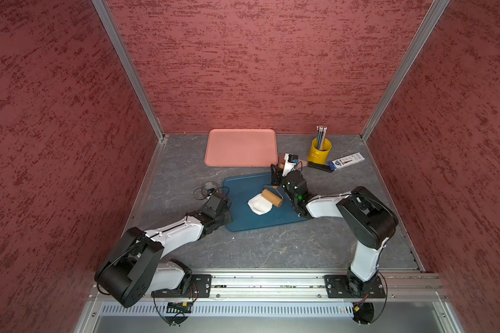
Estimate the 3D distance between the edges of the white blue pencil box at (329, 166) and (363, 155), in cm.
20.1
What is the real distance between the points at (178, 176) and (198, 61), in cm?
54.5
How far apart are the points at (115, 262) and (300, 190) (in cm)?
54.2
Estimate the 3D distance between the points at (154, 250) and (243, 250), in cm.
46.6
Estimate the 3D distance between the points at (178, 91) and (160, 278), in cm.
81.8
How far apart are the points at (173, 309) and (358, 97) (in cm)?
120.4
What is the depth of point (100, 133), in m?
0.786
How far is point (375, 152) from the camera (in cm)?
117.9
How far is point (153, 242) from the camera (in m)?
0.465
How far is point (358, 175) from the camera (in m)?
1.075
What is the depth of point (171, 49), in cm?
88.8
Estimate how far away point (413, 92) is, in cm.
90.3
